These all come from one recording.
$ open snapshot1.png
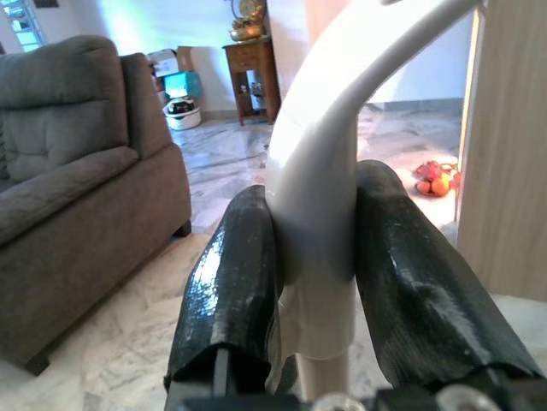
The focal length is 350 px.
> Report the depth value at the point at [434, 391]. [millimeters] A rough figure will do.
79 mm
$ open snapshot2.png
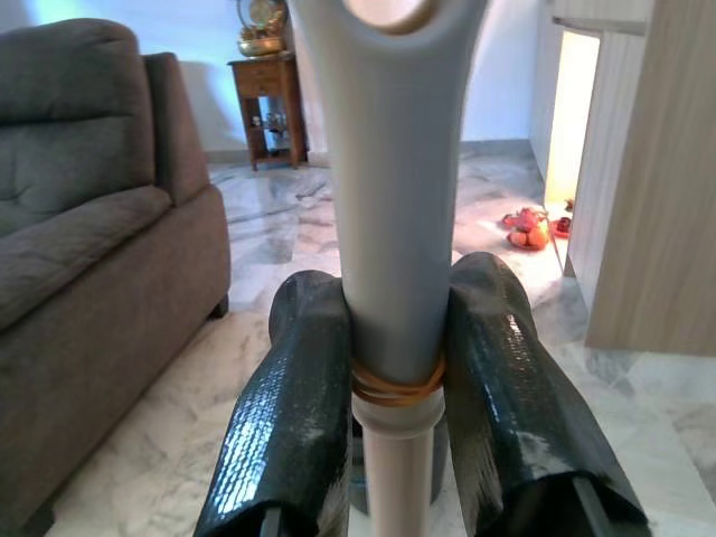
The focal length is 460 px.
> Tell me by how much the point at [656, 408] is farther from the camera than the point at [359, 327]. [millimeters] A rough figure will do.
949 mm
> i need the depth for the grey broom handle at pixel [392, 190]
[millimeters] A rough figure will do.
69 mm
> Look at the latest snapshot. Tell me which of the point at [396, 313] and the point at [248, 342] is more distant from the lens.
the point at [248, 342]
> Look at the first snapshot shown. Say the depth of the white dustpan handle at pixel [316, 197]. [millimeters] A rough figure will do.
72 mm
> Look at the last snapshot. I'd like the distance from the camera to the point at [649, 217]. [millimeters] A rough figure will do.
1014 mm
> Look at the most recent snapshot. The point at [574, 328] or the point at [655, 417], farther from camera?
the point at [574, 328]
